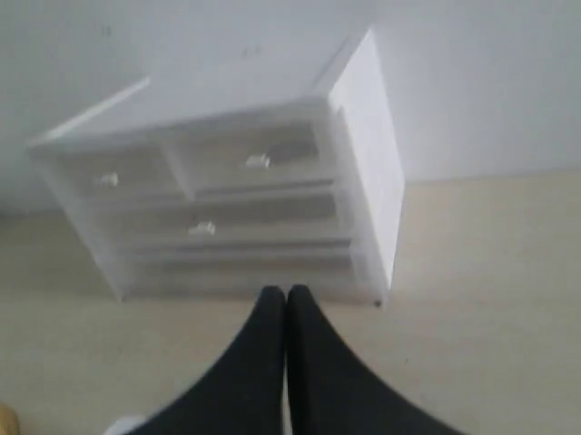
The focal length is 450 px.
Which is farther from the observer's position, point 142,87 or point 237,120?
point 142,87

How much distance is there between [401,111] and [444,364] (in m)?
0.334

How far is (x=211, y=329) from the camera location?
19.49 inches

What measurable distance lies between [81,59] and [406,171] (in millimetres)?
521

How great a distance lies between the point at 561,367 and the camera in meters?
0.352

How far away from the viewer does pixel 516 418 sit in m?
0.328

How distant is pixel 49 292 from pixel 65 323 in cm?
10.4

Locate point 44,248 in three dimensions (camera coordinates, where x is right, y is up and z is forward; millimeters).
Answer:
(-426, -85, 789)

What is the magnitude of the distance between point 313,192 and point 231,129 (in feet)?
0.313

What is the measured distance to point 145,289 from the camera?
0.582m

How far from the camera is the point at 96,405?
44.0cm

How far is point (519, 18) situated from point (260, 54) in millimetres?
312

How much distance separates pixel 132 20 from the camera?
63.4cm

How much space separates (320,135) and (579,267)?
11.33 inches

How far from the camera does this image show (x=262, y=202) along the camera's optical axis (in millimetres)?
453

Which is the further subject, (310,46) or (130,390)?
(310,46)

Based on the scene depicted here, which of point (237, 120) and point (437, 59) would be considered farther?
point (437, 59)

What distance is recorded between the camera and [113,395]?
445 millimetres

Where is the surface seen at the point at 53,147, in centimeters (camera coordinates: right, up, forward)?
(-24.6, 5.5, 47.1)

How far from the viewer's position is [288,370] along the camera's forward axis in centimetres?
9.3

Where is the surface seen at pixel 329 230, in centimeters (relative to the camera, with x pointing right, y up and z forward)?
(4.1, -3.0, 44.5)

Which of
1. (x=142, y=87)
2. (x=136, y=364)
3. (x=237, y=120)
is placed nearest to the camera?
(x=237, y=120)

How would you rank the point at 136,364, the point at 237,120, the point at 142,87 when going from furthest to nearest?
the point at 142,87
the point at 136,364
the point at 237,120
